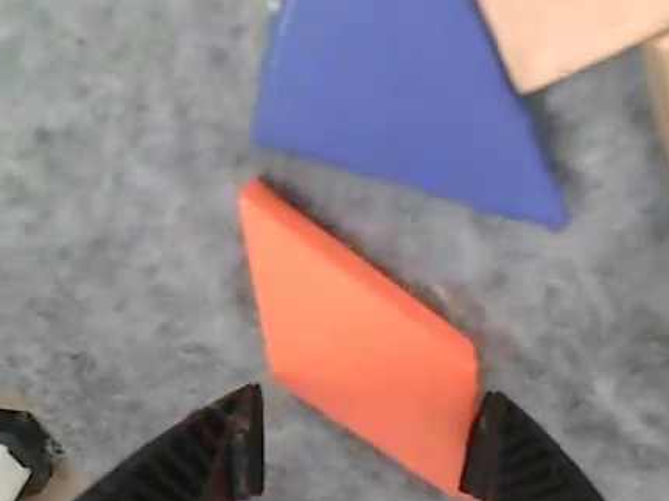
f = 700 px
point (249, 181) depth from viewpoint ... 11.9 cm.
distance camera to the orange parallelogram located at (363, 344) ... 12.6 cm.
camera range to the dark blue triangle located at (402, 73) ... 10.4 cm.
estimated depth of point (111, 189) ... 12.1 cm.
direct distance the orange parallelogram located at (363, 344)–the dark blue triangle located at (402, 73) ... 4.8 cm.
